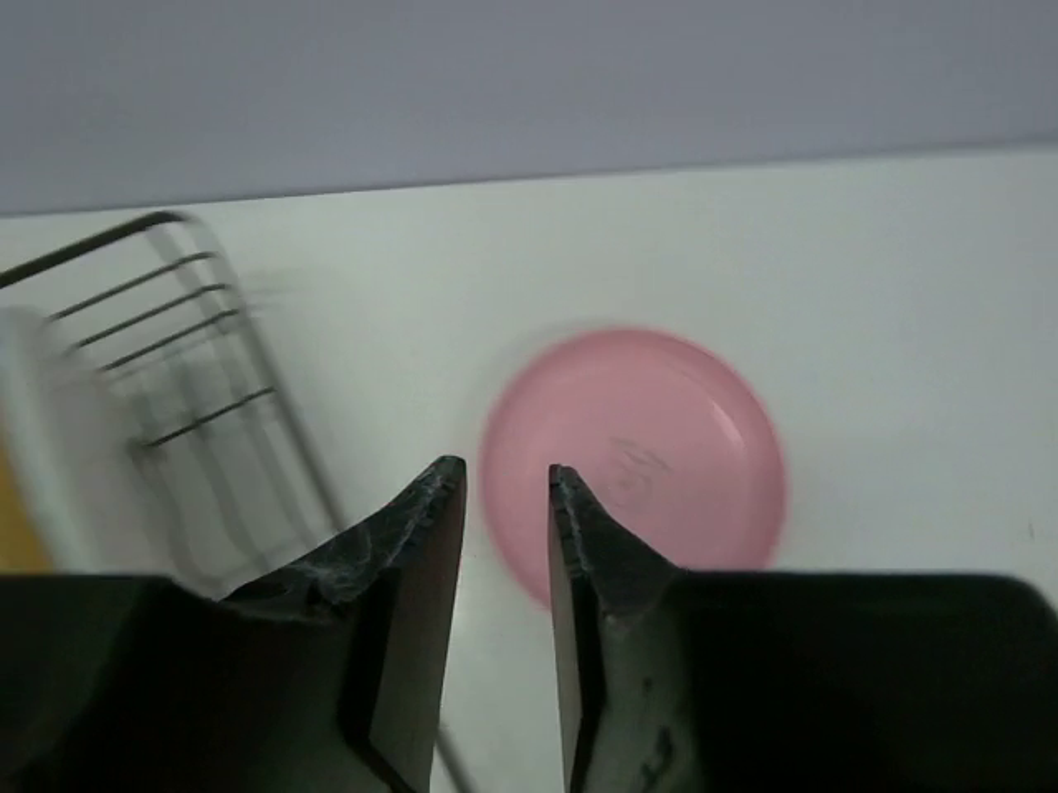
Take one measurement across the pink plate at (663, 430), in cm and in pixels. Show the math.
Physical size: about 19.6 cm
Opposite edges: (481, 483), (774, 433)
Size in the image = sqrt((774 - 481)^2 + (483 - 433)^2) = 297 px
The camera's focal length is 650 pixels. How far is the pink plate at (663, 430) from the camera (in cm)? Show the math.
Depth = focal length * physical size / size in the image = 650 * 19.6 / 297 = 42.9 cm
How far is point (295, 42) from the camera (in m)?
0.345
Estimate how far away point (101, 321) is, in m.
0.437
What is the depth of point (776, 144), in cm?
48.5
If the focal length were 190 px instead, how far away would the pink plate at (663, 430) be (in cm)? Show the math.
Depth = focal length * physical size / size in the image = 190 * 19.6 / 297 = 12.5 cm
